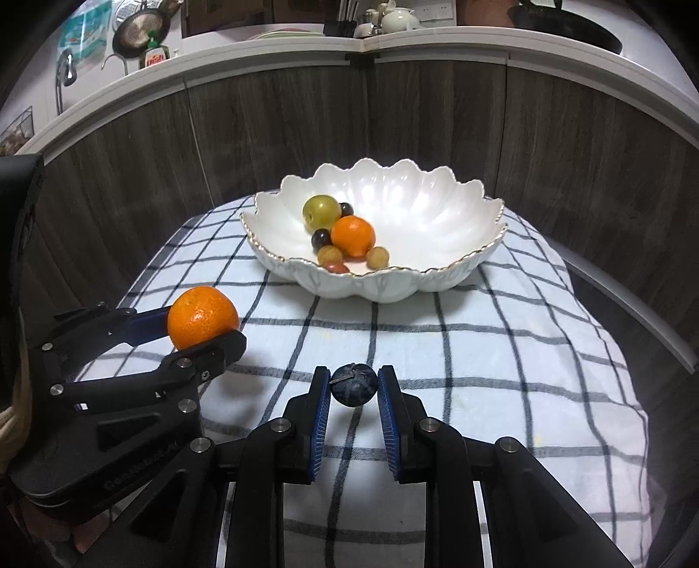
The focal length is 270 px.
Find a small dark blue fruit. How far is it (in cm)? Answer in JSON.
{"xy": [353, 383], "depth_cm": 11.4}
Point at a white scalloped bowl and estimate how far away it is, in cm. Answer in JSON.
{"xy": [437, 227], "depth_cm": 32.6}
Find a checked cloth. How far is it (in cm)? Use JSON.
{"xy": [503, 354], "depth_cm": 19.1}
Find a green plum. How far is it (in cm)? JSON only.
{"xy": [321, 209], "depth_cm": 30.6}
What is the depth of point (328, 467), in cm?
14.3
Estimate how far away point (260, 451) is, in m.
0.061
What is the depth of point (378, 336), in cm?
22.1
